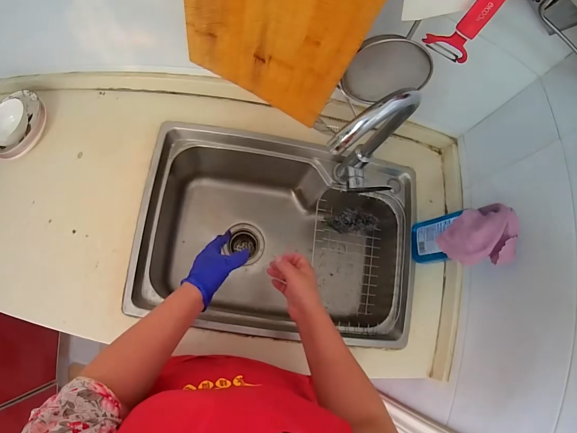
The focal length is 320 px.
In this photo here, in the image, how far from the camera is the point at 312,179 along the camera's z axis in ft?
2.818

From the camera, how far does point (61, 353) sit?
1.009 m

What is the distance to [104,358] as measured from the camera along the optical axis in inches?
12.96

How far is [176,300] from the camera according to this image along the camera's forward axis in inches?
16.13

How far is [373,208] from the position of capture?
802mm

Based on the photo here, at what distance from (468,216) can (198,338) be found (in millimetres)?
577

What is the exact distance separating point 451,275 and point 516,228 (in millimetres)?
252

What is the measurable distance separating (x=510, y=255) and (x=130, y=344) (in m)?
0.639

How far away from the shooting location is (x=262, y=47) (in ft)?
1.233

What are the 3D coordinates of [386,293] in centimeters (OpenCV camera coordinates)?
(23.5, 17.4, 71.8)

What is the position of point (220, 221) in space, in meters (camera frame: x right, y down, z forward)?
(-0.185, 0.014, 0.860)

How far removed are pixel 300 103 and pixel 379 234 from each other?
0.453 m

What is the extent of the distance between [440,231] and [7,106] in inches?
40.74

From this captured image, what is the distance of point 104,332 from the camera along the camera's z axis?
539 millimetres

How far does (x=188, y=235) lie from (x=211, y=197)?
116mm

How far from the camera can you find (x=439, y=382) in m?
0.616

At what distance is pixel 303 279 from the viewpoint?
514 millimetres

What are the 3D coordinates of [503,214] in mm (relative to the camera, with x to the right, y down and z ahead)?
(398, -14, 495)
